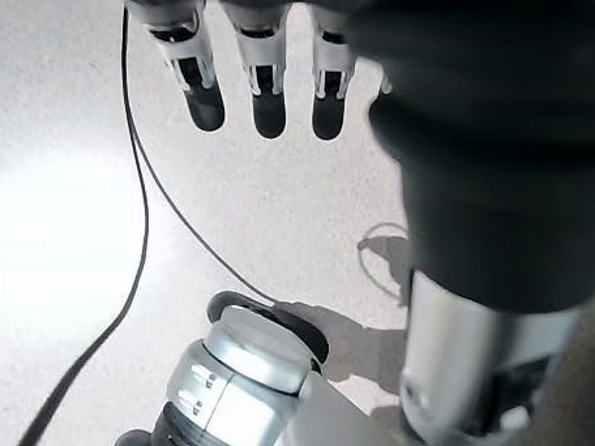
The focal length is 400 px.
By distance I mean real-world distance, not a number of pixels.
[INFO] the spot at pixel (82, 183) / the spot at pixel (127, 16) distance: 277 millimeters
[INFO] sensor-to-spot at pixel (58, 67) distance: 618 millimeters
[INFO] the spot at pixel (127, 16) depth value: 650 millimeters
